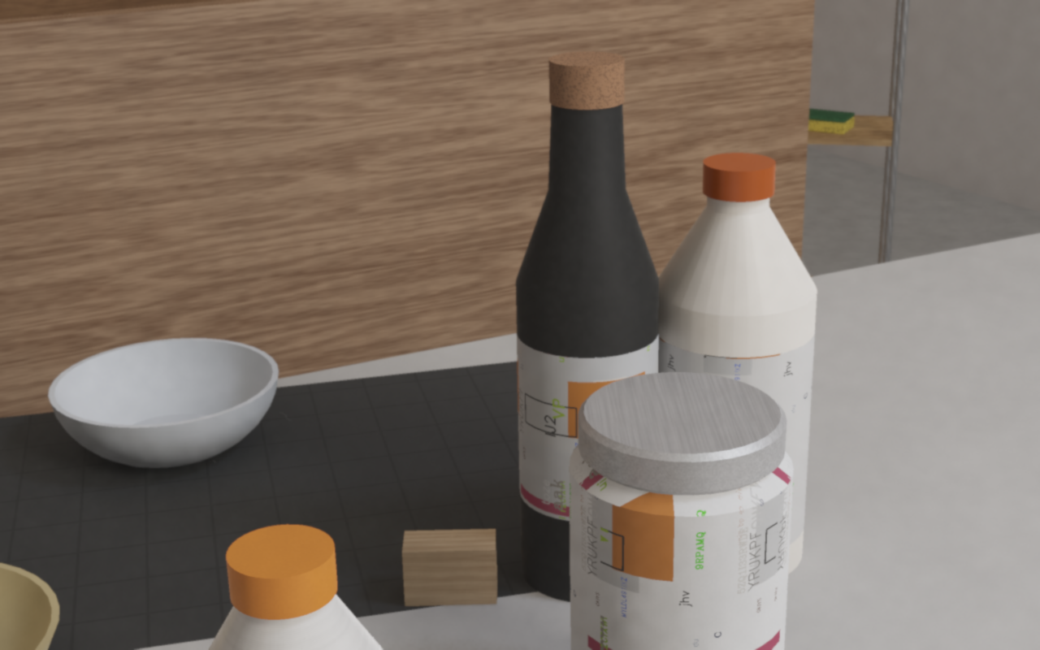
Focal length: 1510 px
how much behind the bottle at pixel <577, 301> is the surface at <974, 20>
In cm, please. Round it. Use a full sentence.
Subtracting the depth of the bottle at pixel <577, 301> from that of the surface at <974, 20> gives 346 cm.
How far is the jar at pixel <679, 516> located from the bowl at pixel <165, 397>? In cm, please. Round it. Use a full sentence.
A straight line from the jar at pixel <679, 516> to the bowl at pixel <165, 397> would be 43 cm long.
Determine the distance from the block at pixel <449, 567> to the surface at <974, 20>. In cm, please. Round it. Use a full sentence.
In the real scene, the block at pixel <449, 567> and the surface at <974, 20> are separated by 376 cm, point to point.
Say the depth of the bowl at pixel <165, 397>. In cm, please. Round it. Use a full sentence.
The range from the camera to the bowl at pixel <165, 397> is 84 cm.
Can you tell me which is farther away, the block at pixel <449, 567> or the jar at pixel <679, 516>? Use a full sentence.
Of the two, the block at pixel <449, 567> and the jar at pixel <679, 516>, the farther is the block.
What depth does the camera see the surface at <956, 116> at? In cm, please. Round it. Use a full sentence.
From the lens, the surface at <956, 116> is about 419 cm away.
